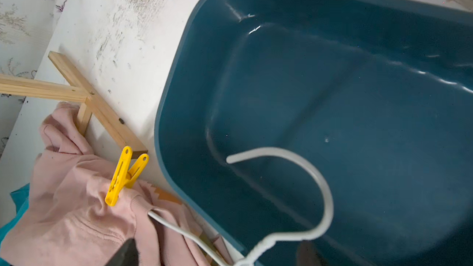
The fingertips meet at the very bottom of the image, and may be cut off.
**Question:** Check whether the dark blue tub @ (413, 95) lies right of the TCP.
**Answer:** Yep.

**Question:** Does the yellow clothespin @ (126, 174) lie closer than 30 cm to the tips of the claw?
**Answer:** Yep.

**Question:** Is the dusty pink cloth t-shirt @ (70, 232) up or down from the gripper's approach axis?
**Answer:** Shift down.

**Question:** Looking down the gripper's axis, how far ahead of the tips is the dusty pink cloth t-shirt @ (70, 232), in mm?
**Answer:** It's 100 mm.

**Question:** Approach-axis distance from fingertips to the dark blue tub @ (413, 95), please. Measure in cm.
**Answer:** Looks like 9.2 cm.

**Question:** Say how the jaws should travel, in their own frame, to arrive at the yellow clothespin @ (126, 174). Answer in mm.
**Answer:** Move 90 mm left, 72 mm down and 130 mm forward.

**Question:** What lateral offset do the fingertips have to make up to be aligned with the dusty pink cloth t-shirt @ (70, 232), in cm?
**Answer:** I'd say 14.1 cm left.

